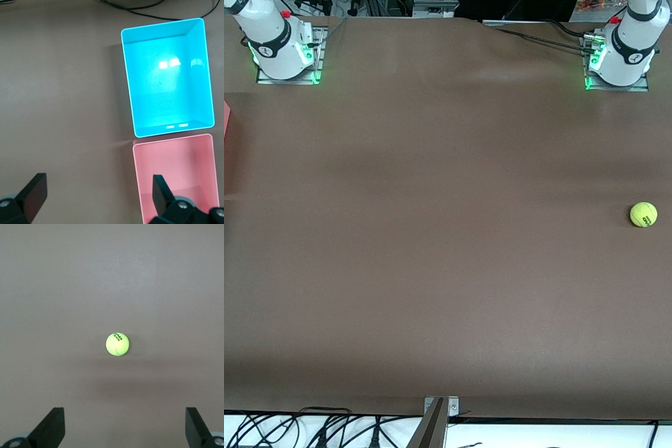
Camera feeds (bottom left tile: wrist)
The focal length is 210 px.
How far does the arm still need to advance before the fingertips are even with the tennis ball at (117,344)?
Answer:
40.1 cm
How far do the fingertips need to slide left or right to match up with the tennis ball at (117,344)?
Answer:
4.8 cm left
